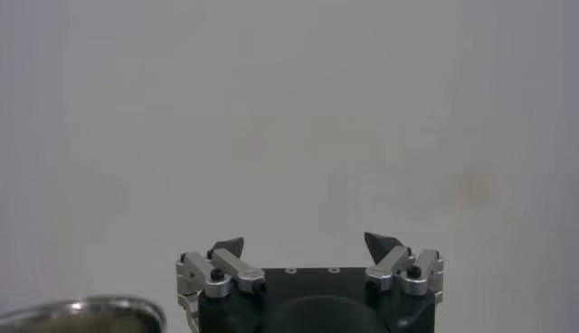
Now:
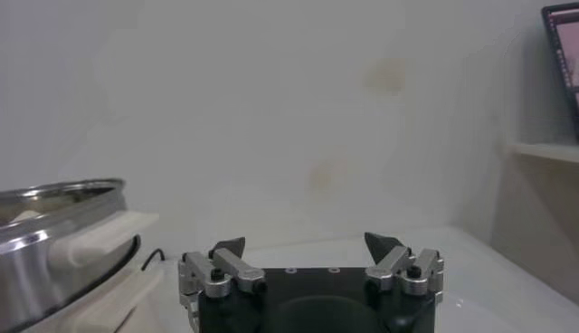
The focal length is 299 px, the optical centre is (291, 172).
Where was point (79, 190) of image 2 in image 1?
[123, 308]
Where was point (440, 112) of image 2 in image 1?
[538, 229]
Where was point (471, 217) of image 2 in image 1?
out of view
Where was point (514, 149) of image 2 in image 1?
out of view
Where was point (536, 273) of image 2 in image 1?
out of view
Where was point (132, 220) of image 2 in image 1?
out of view
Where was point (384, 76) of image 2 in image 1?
[464, 184]
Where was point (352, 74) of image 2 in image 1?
[425, 180]
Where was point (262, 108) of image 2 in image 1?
[321, 211]
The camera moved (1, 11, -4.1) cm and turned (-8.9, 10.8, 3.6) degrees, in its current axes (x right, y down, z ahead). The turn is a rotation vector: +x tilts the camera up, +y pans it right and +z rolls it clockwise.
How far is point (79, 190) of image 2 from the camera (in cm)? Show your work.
Match in image 1: (123, 308)
Lens distortion: small
With the camera's turn undone = (123, 308) rotated by (8.9, -10.8, -3.6) degrees = (62, 281)
Parallax in y = 281 − 190 = 91 px
Pixels from centre = 281 − 172 = 109 px
Depth = (focal length × move down − pixels from centre × move ahead) ÷ parallax = (299 × 11 − 109 × (-4.1)) ÷ 91 = (3289 − (-446.9)) ÷ 91 = 3735.9 ÷ 91 = 41.1 cm
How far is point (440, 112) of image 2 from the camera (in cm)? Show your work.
Match in image 1: (538, 229)
Lens distortion: small
With the camera's turn undone = (538, 229) rotated by (8.9, -10.8, -3.6) degrees = (454, 166)
Parallax in y = 166 − 112 = 54 px
Pixels from centre = 166 − 172 = -6 px
Depth = (focal length × move down − pixels from centre × move ahead) ÷ parallax = (299 × 11 − (-6) × (-4.1)) ÷ 54 = (3289 − 24.6) ÷ 54 = 3264.4 ÷ 54 = 60.5 cm
